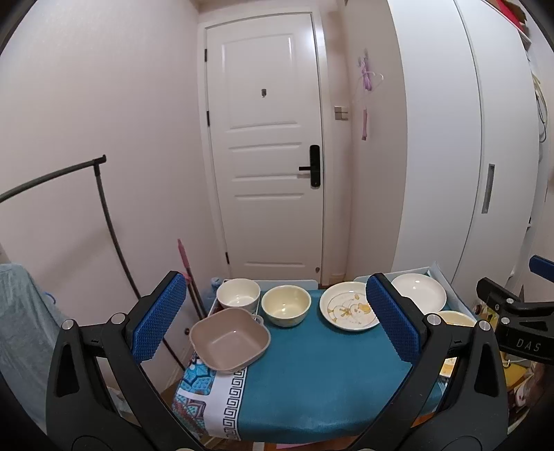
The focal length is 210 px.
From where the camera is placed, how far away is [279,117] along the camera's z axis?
1151 millimetres

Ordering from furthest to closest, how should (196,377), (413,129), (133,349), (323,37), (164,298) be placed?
(323,37) → (413,129) → (196,377) → (164,298) → (133,349)

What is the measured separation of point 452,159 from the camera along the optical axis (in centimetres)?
49.3

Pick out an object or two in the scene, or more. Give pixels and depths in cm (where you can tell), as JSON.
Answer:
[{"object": "white bowl", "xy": [238, 295], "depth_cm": 58.4}, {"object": "cream bowl", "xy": [286, 305], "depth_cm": 53.5}, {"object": "pink-handled mop", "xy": [185, 264]}, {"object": "teal cloth", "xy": [312, 382]}, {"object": "plain white plate", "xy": [421, 292]}, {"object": "square tan bowl", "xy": [229, 340]}]

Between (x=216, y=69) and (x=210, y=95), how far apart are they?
182mm

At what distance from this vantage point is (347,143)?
3.822ft

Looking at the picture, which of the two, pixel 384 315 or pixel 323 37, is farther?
pixel 323 37

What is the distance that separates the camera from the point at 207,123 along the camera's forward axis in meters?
1.185

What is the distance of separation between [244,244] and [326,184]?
2.210 feet

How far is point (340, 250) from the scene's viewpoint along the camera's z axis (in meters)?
1.402

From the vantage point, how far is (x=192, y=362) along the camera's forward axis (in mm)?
370

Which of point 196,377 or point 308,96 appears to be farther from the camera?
point 308,96

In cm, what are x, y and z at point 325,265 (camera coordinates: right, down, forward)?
(35.3, 33.6, 145.1)

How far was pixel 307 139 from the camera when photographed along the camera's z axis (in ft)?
3.880

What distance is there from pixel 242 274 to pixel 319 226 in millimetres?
664

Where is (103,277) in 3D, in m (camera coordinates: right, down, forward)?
(-0.622, 0.214, 0.561)

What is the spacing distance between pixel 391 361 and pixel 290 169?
111.0 cm

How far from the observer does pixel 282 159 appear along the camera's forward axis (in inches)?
48.58
